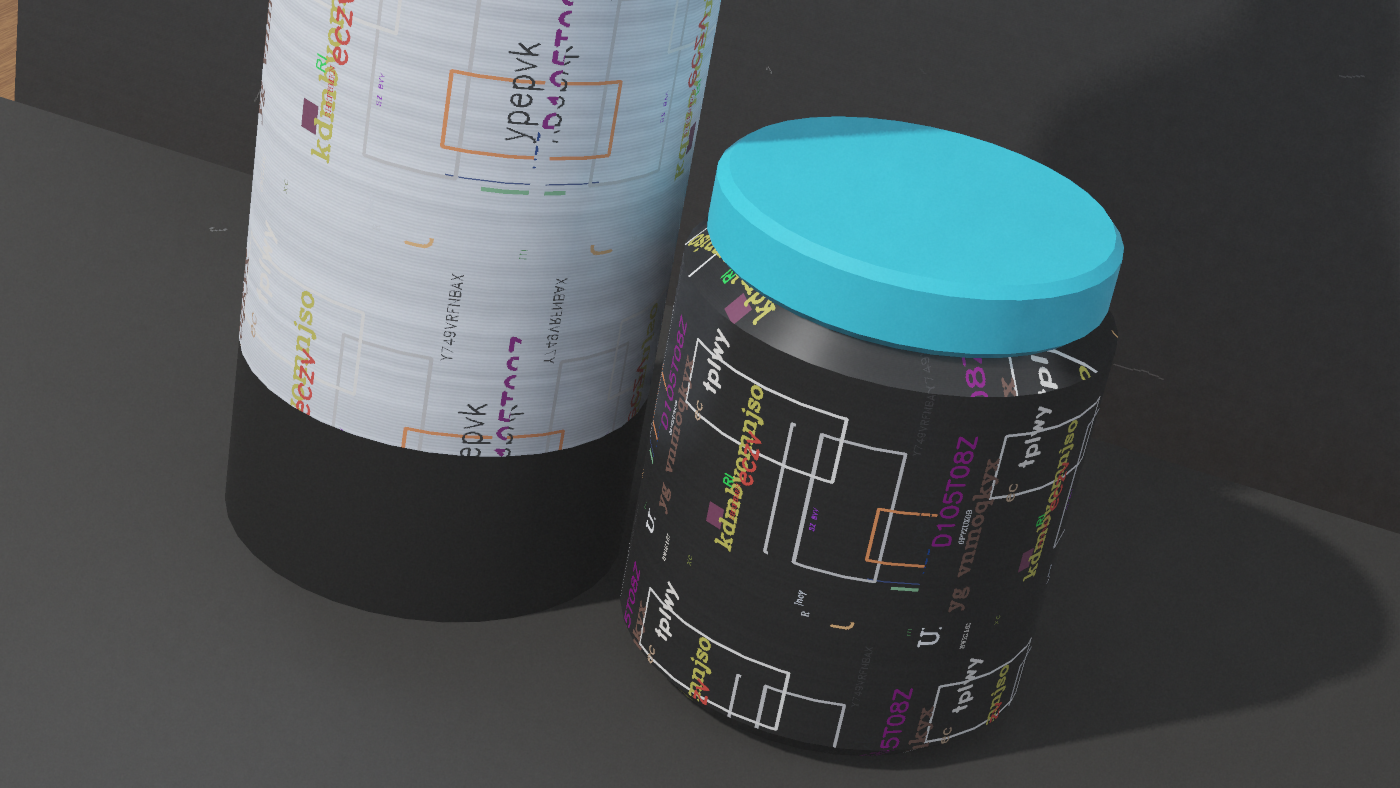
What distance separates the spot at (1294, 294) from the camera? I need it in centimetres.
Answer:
64.3 centimeters
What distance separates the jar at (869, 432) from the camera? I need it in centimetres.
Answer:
43.2 centimeters
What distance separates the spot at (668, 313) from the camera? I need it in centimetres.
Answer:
63.4 centimeters
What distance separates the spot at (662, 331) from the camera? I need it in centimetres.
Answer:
62.4 centimeters
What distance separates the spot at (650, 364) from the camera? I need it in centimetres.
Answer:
49.8 centimeters
